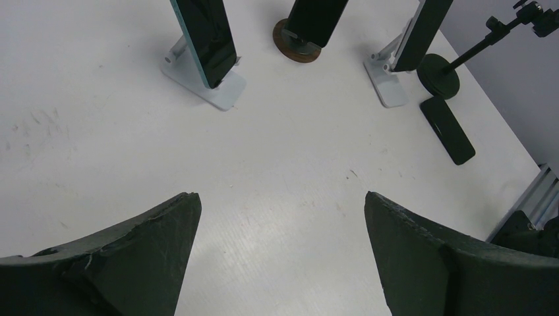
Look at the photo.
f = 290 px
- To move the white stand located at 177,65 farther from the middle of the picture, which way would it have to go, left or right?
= left
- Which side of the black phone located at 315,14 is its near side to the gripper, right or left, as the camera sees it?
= left
